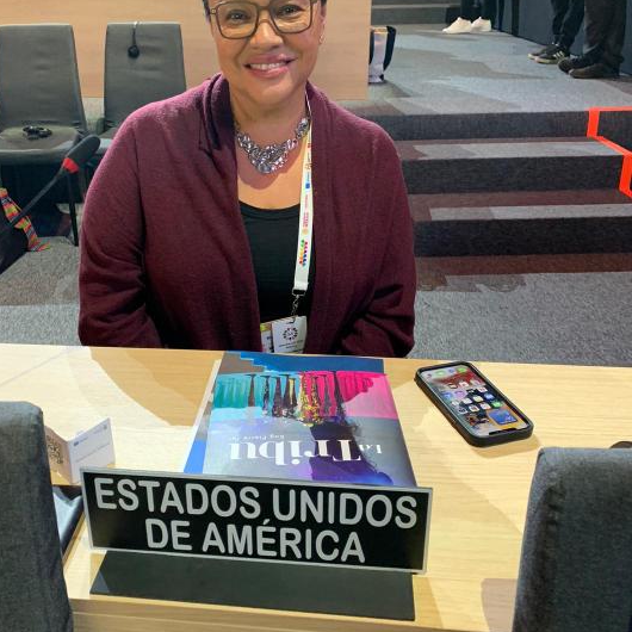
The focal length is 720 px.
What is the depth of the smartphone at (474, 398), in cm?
101.2
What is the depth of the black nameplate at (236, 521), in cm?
69.9
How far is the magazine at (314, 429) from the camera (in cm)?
92.4
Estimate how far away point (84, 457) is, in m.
0.89
